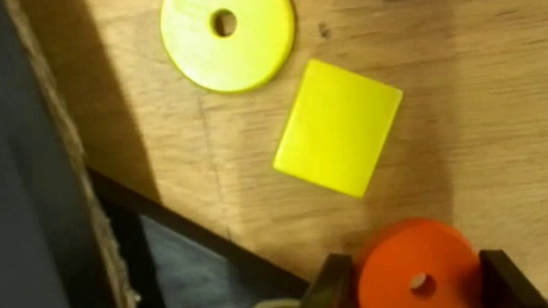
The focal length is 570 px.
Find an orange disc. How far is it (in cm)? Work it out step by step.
Location: (388, 294)
Edge pixels: (357, 282), (480, 282)
Size in pixels = 480 - 357 = 123 px
Actual size ~ 3.4 cm
Depth = focal length * actual size / size in pixels = 570 * 3.4 / 123 = 15.8 cm
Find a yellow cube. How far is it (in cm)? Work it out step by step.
Location: (338, 128)
Edge pixels: (316, 184), (357, 73)
Size in pixels = sqrt((357 - 316)**2 + (184 - 73)**2) = 118 px
Actual size ~ 3.2 cm
Depth = focal length * actual size / size in pixels = 570 * 3.2 / 118 = 15.5 cm
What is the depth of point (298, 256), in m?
0.186
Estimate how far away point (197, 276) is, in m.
0.172
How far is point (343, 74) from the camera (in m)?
0.152
